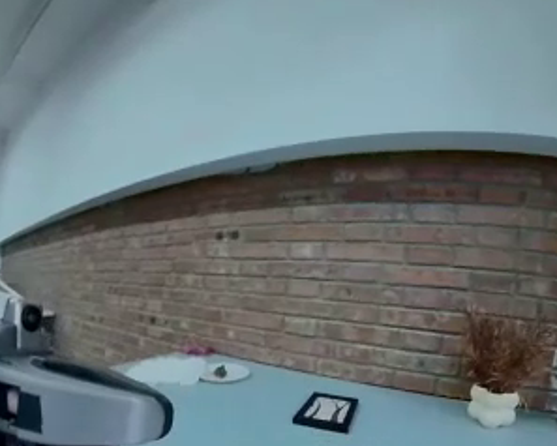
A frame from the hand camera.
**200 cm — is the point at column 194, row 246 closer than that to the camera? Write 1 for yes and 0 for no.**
1

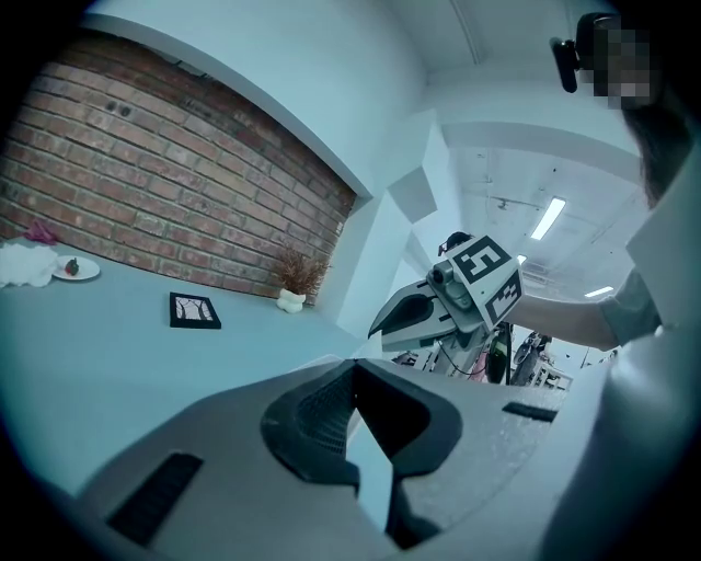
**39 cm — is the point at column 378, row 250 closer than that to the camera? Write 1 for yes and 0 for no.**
0

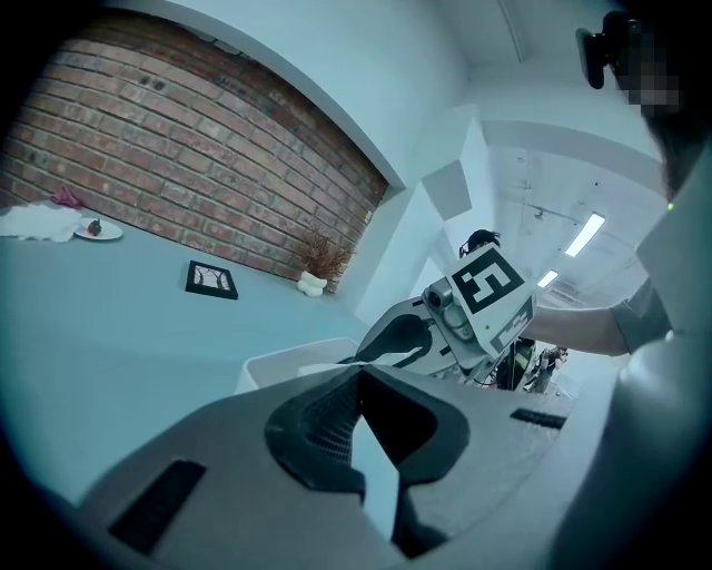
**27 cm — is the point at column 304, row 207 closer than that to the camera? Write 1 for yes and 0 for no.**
0

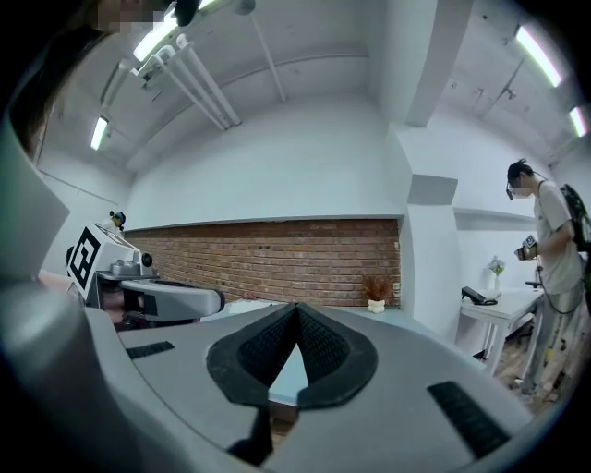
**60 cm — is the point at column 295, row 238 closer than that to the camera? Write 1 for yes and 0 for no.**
0

